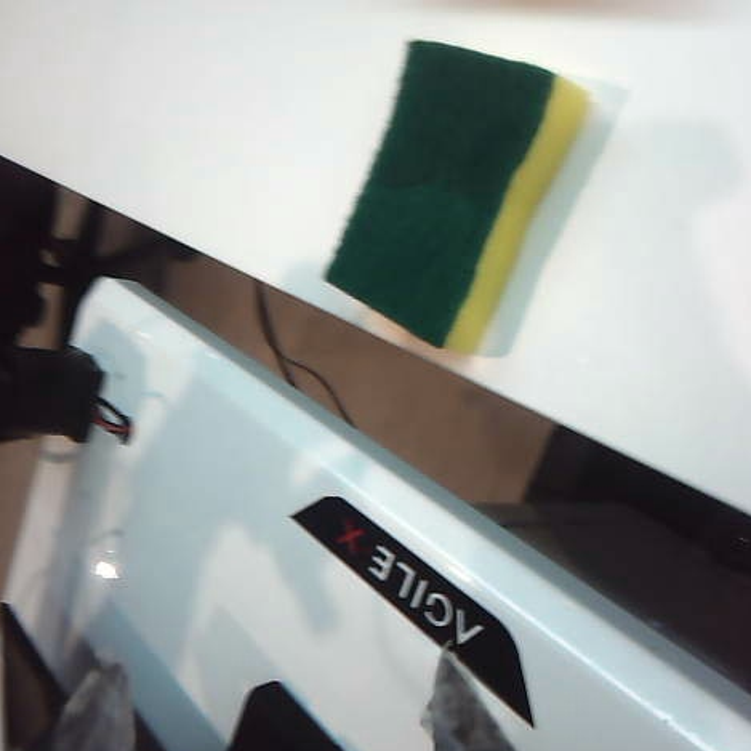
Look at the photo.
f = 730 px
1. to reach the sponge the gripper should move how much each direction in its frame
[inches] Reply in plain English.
Travel 1.8 in right, 0.0 in up and 8.0 in forward.
